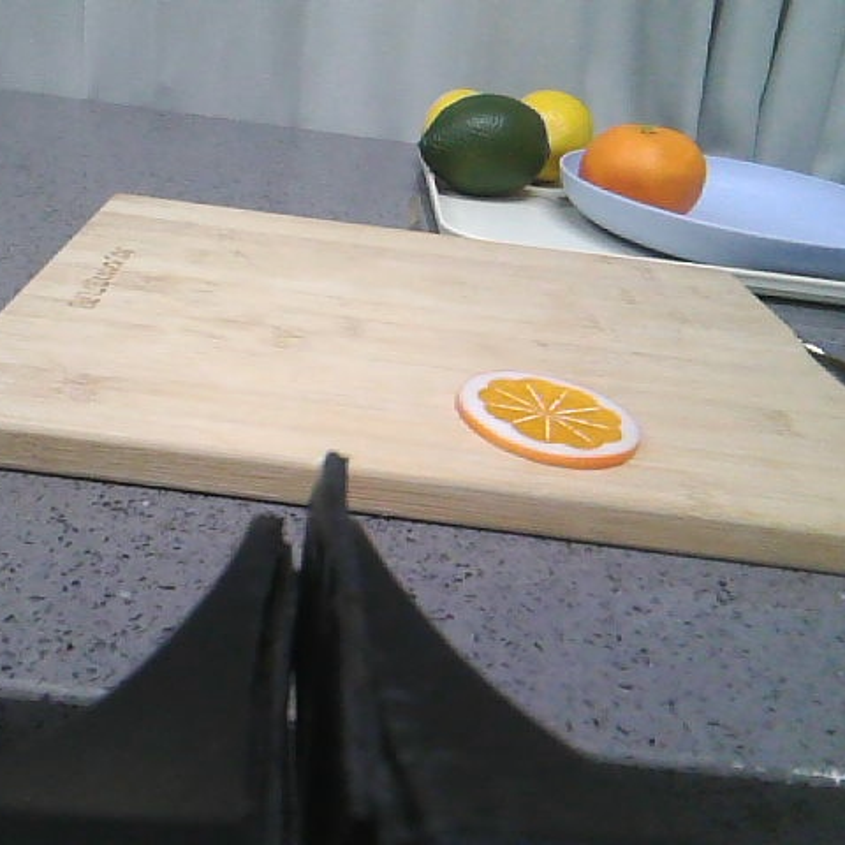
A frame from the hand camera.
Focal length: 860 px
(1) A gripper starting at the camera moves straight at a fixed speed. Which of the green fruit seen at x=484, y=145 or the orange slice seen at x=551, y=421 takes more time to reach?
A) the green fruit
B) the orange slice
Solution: A) the green fruit
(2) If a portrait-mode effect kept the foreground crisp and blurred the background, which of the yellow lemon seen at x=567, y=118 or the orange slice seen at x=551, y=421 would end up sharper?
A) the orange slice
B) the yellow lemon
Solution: A) the orange slice
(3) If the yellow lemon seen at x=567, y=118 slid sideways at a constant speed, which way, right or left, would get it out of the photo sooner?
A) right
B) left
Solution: A) right
